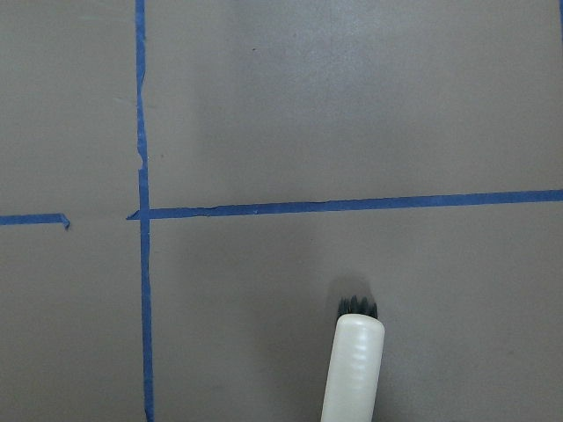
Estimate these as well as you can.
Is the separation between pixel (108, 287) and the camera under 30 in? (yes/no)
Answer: yes
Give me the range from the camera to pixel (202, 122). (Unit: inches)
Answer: ~15.8 in
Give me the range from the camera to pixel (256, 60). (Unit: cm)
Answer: ~39.7 cm
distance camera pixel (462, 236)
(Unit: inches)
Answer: ~14.6 in
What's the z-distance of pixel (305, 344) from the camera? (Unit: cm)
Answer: ~38.5 cm
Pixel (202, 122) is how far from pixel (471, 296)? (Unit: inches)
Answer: ~11.9 in
